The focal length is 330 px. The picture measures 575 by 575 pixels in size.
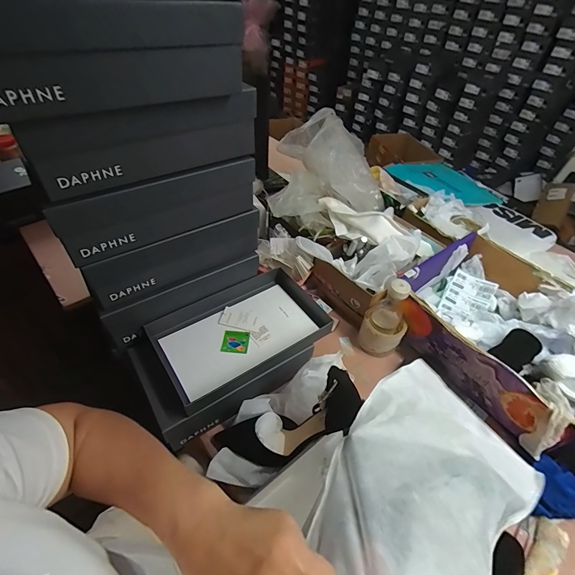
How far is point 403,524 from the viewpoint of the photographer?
11.34 inches

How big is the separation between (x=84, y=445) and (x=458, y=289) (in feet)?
2.687

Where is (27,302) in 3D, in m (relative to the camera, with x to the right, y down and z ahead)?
(-0.837, 0.050, 1.061)

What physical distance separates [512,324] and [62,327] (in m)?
1.339

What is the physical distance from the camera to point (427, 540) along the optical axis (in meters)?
0.284

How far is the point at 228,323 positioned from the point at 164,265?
173 millimetres

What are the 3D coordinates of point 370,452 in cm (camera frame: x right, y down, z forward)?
(8.7, 17.3, 34.6)

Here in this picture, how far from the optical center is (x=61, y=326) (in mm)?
1140

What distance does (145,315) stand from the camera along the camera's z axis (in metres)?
0.586

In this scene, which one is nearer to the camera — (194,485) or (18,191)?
(194,485)

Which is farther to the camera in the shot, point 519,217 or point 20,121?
point 519,217

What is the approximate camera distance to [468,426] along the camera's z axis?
16.95 inches

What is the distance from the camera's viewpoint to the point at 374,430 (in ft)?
1.218

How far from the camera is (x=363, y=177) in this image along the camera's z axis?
0.940 m

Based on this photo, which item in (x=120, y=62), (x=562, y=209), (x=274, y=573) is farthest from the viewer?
(x=562, y=209)

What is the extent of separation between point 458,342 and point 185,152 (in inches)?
22.90

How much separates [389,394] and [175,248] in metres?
0.390

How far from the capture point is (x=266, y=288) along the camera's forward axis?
72.3 centimetres

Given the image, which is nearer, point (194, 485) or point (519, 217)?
point (194, 485)

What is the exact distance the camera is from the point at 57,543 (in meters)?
0.236

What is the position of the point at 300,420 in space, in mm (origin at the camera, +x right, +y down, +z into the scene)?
(24, 233, 578)

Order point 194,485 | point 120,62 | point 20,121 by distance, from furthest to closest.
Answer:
point 120,62 > point 20,121 > point 194,485

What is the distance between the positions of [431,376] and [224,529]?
355mm
